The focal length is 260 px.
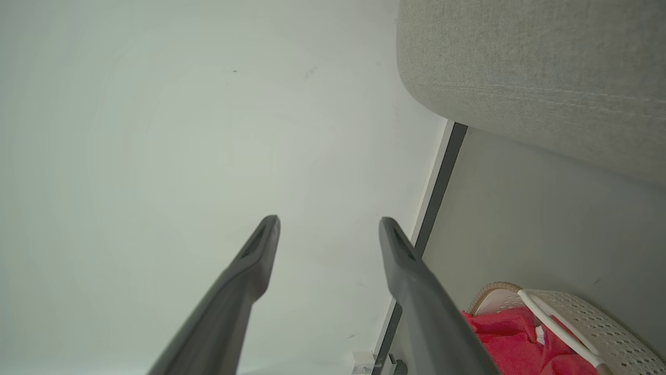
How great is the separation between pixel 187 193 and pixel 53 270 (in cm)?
47.7

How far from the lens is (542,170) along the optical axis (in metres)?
0.48

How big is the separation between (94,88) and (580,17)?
76.3 centimetres

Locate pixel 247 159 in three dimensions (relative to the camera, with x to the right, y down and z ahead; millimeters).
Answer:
(-212, -123, 640)

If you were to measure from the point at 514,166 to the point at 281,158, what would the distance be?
0.54m

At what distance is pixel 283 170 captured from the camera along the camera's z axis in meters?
0.67

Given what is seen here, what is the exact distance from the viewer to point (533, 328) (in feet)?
1.26

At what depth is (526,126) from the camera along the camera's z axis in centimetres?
20.3

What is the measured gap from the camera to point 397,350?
3.309 ft

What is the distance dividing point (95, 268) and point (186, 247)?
27.1 cm

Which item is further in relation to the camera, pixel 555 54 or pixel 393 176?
pixel 393 176

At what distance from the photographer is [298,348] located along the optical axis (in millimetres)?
1010

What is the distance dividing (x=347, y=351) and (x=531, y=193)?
914 millimetres

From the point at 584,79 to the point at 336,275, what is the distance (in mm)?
797

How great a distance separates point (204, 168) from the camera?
2.078ft

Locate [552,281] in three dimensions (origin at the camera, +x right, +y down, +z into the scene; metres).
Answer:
(0.411, 0.136, 0.456)

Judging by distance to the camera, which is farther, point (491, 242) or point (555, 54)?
point (491, 242)

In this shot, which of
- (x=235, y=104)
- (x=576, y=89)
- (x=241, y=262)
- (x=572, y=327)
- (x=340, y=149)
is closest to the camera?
(x=241, y=262)

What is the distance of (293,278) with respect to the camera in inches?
33.12

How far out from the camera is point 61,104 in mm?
517

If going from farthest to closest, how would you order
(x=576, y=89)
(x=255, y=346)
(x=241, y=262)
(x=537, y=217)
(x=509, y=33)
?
(x=255, y=346) > (x=537, y=217) > (x=509, y=33) > (x=576, y=89) > (x=241, y=262)

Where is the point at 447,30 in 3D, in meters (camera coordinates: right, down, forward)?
(0.108, -0.167, 0.232)

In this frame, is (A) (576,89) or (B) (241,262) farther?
(A) (576,89)
